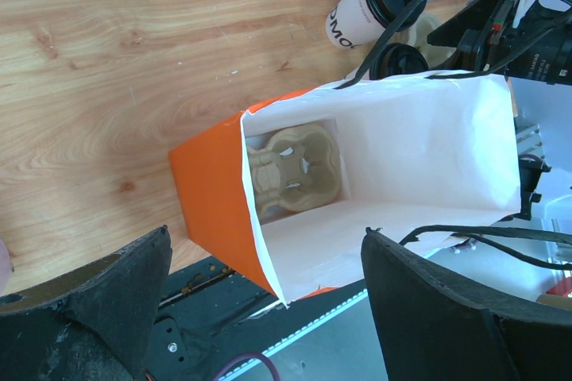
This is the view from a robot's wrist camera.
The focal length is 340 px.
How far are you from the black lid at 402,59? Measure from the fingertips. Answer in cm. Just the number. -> 35.7
